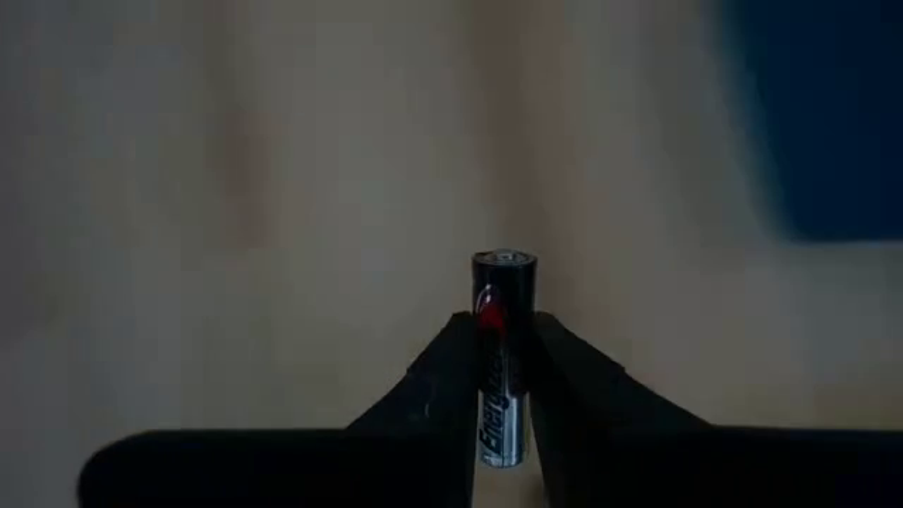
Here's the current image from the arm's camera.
Input: from the fingertips, is the small cylindrical black-and-silver battery @ x=502, y=353 under 8 mm away
Output: No.
